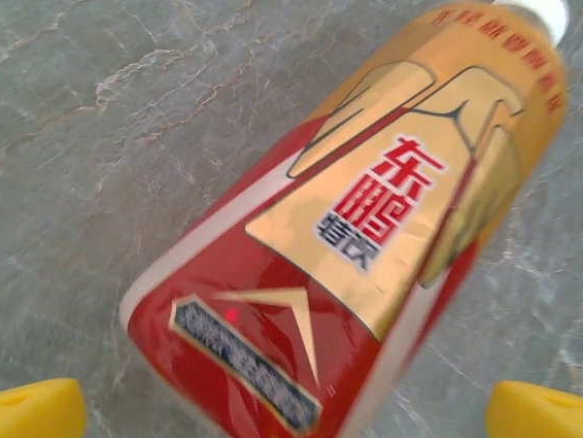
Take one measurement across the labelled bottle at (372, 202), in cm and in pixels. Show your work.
Real size: about 6.0 cm
Edge pixels: (288, 135), (464, 277)
Size in the image = sqrt((464 - 288)^2 + (277 - 135)^2) = 226 px
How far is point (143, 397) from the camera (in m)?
0.138
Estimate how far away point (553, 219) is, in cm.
17.5
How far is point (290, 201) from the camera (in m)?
0.095
